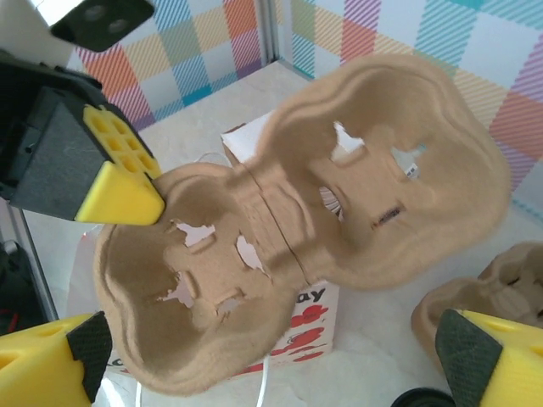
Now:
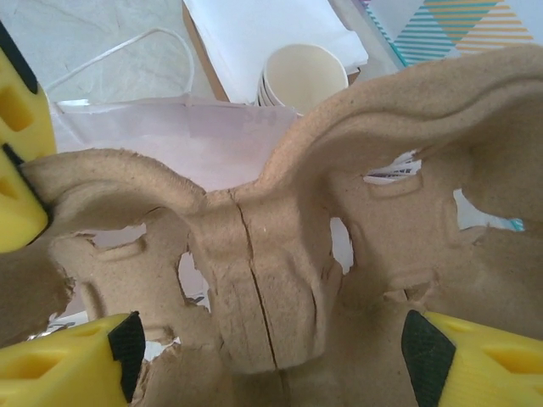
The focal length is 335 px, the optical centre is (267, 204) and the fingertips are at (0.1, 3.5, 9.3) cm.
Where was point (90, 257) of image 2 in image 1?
[186, 255]
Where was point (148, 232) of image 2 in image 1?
[216, 230]
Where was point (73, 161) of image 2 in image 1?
[172, 172]
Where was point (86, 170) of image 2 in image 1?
[178, 174]
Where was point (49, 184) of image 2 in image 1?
[163, 186]
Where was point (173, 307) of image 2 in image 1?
[239, 274]
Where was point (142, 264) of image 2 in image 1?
[216, 250]
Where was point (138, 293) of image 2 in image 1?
[216, 270]
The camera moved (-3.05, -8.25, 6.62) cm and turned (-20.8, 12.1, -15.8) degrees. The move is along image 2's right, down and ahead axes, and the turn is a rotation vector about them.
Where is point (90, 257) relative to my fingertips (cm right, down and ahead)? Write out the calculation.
Match in image 1: (186, 255)
Lens distortion: small
With the camera's turn undone = (186, 255) rotated by (20.8, -12.1, 15.8) degrees = (108, 95)
Disparity in y = 95 − 257 = -162 px
Pixels from centre = 95 − 204 = -109 px
Depth = (focal length × move down − pixels from centre × move ahead) / disparity = (335 × (-8.25) − (-109) × 6.62) / (-162) = (-2763.75 − (-721.58)) / (-162) = -2042.17 / (-162) = 12.6 cm
Right of the camera = (x − centre x) × depth / focal length = (90 − 267) × 12.6 / 335 = -6.7 cm
Down from the camera = (y − centre y) × depth / focal length = (257 − 204) × 12.6 / 335 = 2.0 cm
From the fingertips = (right, down, depth) − fingertips = (-6.7, 2.0, 12.6) − (0.1, 3.5, 9.3) = (-6.8, -1.5, 3.3) cm
Would the fingertips close on that exact spot? no
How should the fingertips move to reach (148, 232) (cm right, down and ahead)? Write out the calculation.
Match in image 1: (216, 230)
Lens distortion: small
With the camera's turn undone = (216, 230) rotated by (20.8, -12.1, 15.8) degrees = (148, 77)
Disparity in y = 77 − 232 = -155 px
Pixels from centre = 77 − 204 = -127 px
Depth = (focal length × move down − pixels from centre × move ahead) / disparity = (335 × (-8.25) − (-127) × 6.62) / (-155) = (-2763.75 − (-840.74)) / (-155) = -1923.01 / (-155) = 12.4 cm
Right of the camera = (x − centre x) × depth / focal length = (148 − 267) × 12.4 / 335 = -4.4 cm
Down from the camera = (y − centre y) × depth / focal length = (232 − 204) × 12.4 / 335 = 1.0 cm
From the fingertips = (right, down, depth) − fingertips = (-4.4, 1.0, 12.4) − (0.1, 3.5, 9.3) = (-4.5, -2.5, 3.1) cm
Would the fingertips close on that exact spot? no
